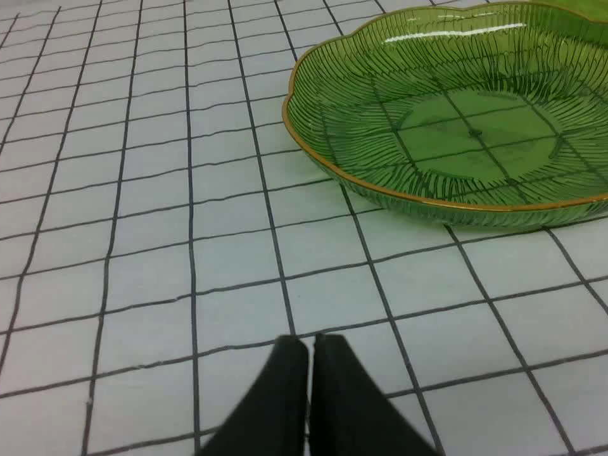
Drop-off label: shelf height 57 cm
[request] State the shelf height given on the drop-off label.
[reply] 57 cm
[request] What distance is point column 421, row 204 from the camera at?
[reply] 28.5 centimetres
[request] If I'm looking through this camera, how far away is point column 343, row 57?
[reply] 42.3 centimetres
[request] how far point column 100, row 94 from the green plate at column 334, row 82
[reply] 20.3 centimetres
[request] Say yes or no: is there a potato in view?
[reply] No
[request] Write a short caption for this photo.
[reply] Green scalloped plate on a checked cloth
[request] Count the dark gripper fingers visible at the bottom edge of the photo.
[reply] 2
